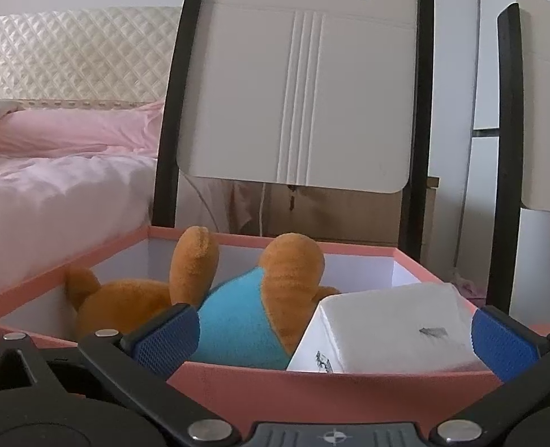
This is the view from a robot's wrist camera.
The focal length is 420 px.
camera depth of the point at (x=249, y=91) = 514 mm
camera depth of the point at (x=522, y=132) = 492 mm
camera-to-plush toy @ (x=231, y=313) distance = 251 mm
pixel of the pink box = (x=281, y=383)
